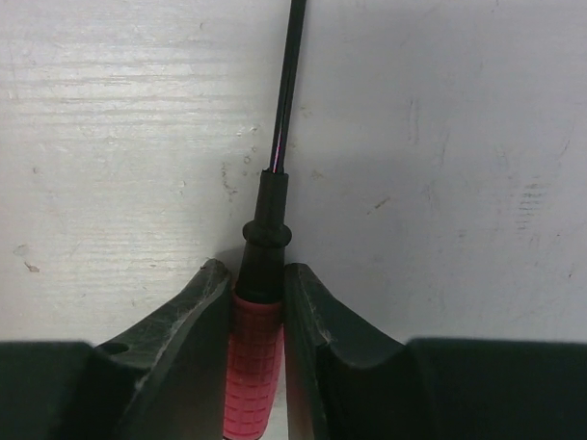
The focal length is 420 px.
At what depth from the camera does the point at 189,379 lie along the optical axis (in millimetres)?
68

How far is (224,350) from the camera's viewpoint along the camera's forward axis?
12.0 cm

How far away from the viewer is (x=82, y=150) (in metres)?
0.13

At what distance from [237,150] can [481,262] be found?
0.10 metres

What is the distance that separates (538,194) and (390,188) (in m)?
0.05

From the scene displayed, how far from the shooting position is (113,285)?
14.8 cm

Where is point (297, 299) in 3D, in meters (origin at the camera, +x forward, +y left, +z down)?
(0.107, -0.001, 0.020)

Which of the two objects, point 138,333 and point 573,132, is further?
point 573,132

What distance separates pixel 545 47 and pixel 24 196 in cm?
17.6

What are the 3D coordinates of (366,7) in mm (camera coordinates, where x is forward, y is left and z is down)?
(126, -22, -64)

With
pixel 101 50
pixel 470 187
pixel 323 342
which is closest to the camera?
pixel 323 342

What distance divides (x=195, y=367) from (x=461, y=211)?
109 millimetres

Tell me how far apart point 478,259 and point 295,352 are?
0.278ft

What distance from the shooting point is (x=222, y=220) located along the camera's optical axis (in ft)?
0.47

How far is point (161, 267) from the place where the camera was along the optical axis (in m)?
0.15

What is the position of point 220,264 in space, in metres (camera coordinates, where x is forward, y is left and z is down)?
(0.136, 0.024, 0.014)

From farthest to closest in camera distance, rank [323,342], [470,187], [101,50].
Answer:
[470,187], [101,50], [323,342]

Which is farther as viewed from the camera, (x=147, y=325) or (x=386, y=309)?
(x=386, y=309)

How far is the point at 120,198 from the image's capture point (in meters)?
0.14

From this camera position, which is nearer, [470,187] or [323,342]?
[323,342]

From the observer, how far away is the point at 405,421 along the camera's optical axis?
0.123 ft

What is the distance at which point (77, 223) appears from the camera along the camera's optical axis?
14.1cm

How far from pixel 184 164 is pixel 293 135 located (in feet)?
0.12
